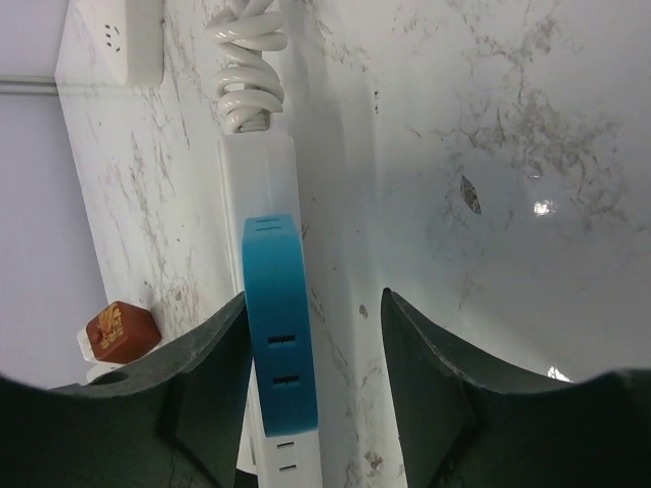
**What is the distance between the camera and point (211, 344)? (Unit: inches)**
It's about 3.7 inches away.

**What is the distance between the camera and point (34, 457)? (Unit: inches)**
It's about 1.6 inches away.

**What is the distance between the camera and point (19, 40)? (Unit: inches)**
It's about 24.5 inches away.

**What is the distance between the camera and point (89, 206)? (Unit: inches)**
It's about 29.0 inches away.

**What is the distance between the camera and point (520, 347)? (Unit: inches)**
It's about 5.3 inches away.

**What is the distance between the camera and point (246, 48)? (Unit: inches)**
It's about 6.8 inches away.

